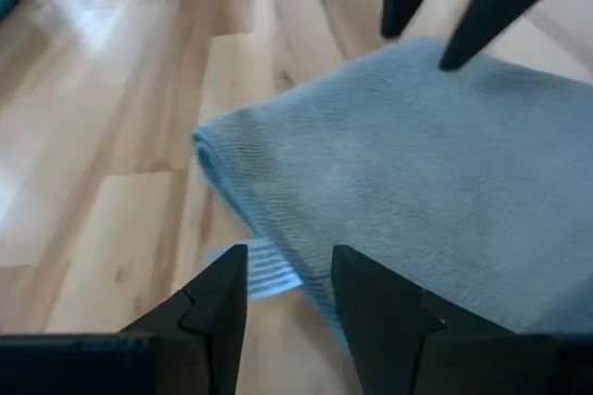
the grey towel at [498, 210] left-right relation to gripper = right
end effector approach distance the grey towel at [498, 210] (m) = 0.029
